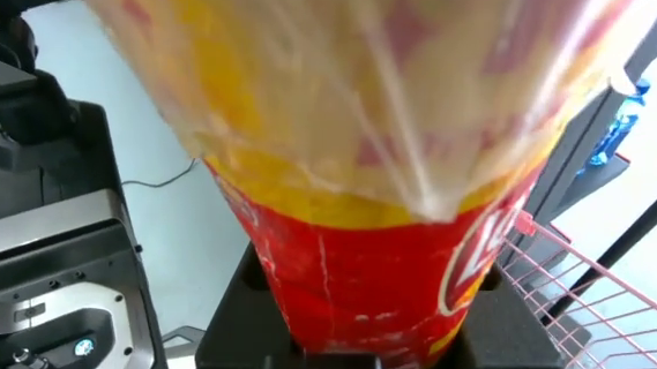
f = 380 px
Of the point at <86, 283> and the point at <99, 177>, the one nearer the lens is the point at <86, 283>.
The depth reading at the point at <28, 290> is thirty-nine centimetres.
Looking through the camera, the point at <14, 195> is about forty-four centimetres away.
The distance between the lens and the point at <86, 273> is forty-one centimetres.
